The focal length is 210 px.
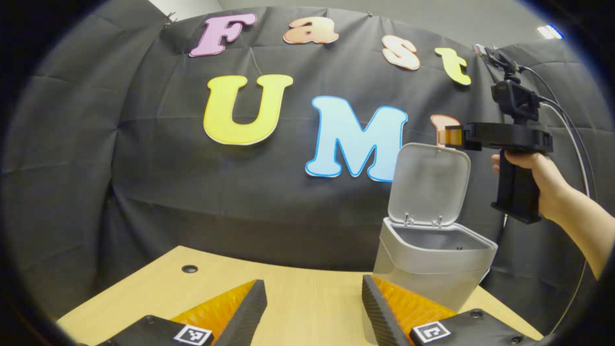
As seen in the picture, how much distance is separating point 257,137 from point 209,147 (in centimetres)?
19.0

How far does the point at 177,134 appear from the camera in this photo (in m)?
0.721

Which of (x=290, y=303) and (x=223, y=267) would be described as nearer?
(x=290, y=303)

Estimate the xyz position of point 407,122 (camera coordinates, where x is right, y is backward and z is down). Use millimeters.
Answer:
(382, -720, -228)

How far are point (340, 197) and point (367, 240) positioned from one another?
0.207 metres

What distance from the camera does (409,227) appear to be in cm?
43.7

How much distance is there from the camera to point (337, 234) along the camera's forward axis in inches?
27.78

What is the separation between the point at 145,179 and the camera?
0.713 metres

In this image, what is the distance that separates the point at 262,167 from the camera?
71.6 cm

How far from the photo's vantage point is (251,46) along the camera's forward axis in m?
0.748

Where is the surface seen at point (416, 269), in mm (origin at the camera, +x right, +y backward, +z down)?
(177, -272, 172)

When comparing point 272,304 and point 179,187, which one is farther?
point 179,187

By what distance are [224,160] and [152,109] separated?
504 mm

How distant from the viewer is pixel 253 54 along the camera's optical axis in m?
0.745

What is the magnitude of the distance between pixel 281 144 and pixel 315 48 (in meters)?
0.510

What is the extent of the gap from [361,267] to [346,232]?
175 mm

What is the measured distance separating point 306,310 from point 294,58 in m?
1.002

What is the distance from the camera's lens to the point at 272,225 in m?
0.711

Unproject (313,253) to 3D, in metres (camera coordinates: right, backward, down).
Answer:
(0.022, -0.708, 0.329)

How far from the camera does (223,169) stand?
28.16 inches
